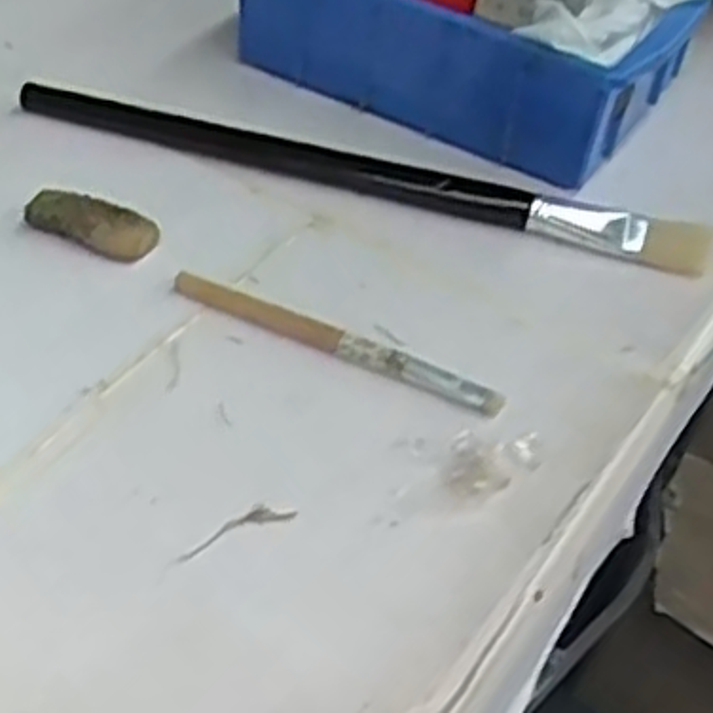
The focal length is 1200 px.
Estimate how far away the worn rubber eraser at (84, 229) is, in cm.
47.4
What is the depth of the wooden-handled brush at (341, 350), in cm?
43.7
